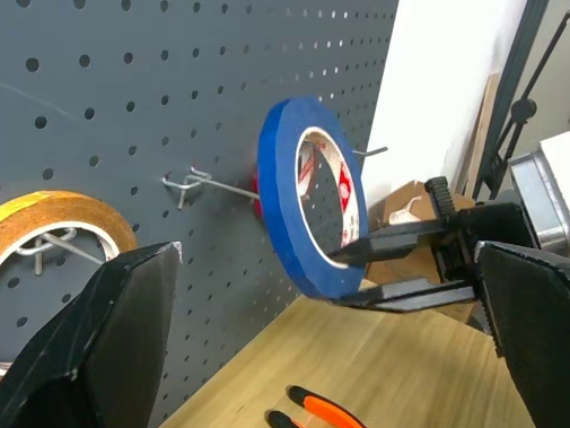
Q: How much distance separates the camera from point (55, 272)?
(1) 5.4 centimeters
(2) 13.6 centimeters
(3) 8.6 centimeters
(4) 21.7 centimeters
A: (4)
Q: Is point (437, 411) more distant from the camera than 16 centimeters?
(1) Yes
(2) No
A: (1)
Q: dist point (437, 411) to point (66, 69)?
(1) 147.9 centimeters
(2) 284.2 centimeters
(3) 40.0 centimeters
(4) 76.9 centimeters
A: (3)
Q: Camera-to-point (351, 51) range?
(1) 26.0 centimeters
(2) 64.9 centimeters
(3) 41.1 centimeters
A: (3)
